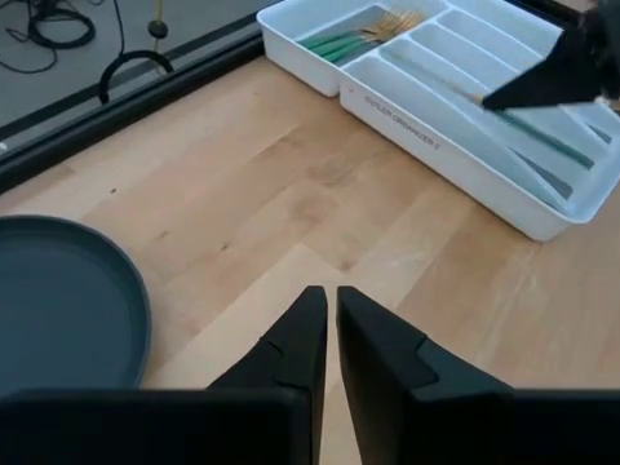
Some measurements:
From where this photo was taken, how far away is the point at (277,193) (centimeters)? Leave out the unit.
38.0

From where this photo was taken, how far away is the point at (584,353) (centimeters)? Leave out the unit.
33.1

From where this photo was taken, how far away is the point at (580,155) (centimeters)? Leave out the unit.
46.2

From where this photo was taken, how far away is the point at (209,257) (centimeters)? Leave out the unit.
33.1

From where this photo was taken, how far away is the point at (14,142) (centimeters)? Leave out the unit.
147.0

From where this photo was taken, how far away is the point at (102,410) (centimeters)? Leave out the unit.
3.3

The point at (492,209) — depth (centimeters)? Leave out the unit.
39.6

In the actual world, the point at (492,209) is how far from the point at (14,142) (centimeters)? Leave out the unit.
167.5

